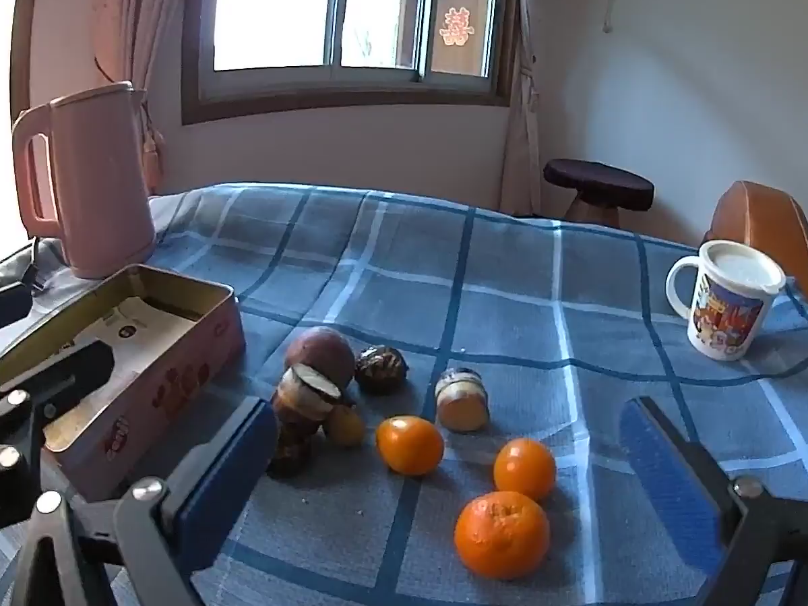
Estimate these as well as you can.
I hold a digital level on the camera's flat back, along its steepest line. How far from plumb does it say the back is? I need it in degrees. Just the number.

31

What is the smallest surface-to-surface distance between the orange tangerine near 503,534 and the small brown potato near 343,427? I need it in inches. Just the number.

3.3

